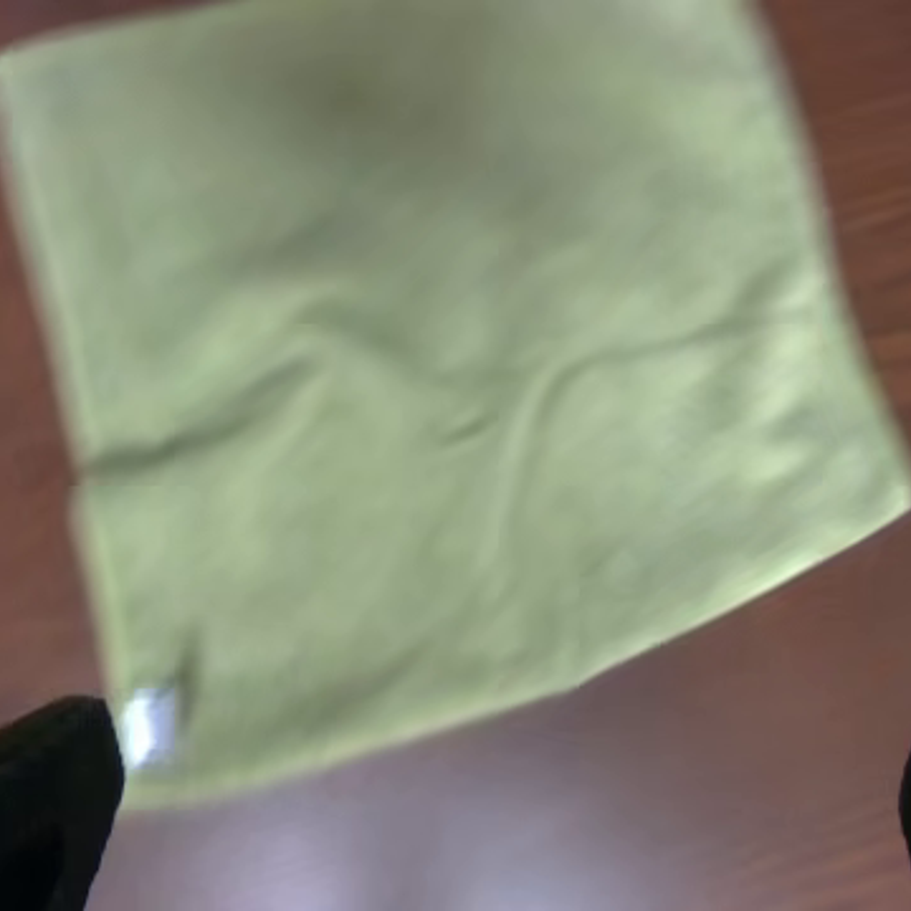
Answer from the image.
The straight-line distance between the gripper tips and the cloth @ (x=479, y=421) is 8.7 inches.
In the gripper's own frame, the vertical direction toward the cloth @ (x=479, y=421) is down.
